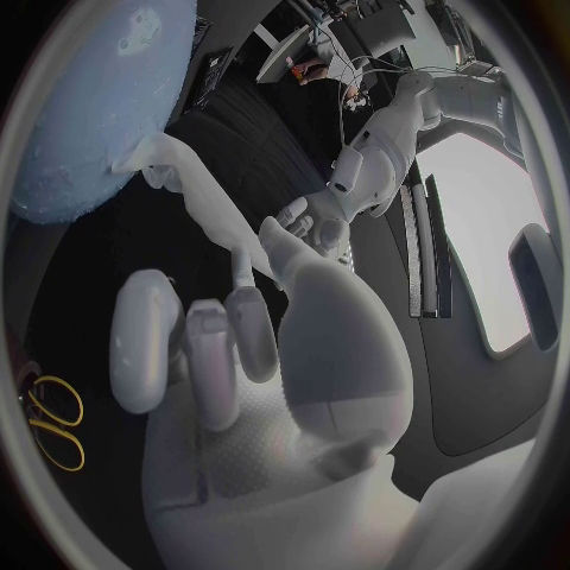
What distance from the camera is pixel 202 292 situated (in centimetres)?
61.9

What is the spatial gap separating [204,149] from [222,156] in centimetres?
13.5

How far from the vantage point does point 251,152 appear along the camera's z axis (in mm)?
1132

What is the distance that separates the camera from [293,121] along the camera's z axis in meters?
2.032

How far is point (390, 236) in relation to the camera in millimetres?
1520

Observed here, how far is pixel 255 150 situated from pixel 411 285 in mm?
1381

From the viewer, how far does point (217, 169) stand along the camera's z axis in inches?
32.51

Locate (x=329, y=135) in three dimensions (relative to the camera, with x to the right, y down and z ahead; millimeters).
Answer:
(833, -2009, 2174)

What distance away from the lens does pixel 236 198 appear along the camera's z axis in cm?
90.3

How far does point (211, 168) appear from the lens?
2.605 feet

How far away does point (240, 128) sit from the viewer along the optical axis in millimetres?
1093

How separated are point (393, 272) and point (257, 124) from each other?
185.8cm

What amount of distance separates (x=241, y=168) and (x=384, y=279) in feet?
5.024

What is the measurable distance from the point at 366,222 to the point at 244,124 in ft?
5.515

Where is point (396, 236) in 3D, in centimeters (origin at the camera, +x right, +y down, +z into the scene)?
(128.3, -42.2, 146.4)

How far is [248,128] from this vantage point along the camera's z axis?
118.9cm

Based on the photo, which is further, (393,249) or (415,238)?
(393,249)

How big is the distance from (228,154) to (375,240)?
1.670 metres

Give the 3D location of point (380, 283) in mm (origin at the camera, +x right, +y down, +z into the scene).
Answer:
(1023, -10, 1438)
